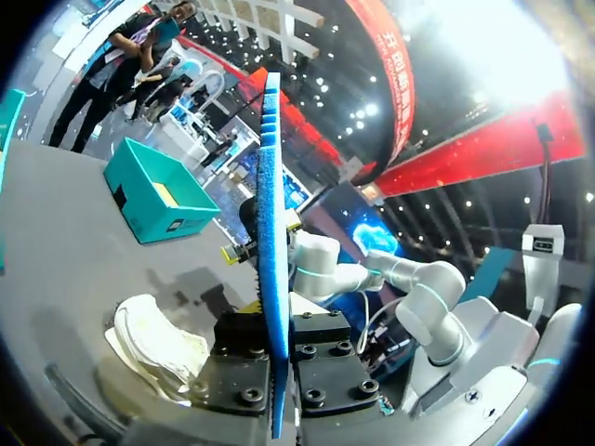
<question>How much distance separates the camera from the spot at (240, 186)? A rough figure will do.</question>
<answer>6.3 metres</answer>
<question>Estimate depth: the spot at (349, 72). A rough figure will do.</question>
<answer>4.0 metres</answer>
<question>how far away is the spot at (373, 90) from the camera in this shot
A rough figure will do.</question>
<answer>3.8 metres</answer>
<question>What distance is the spot at (310, 79) from the camera at? A rough figure will do.</question>
<answer>5.1 metres</answer>
<question>What's nearer the camera in this picture, the spot at (400, 114) or the spot at (247, 127)?</question>
<answer>The spot at (400, 114)</answer>
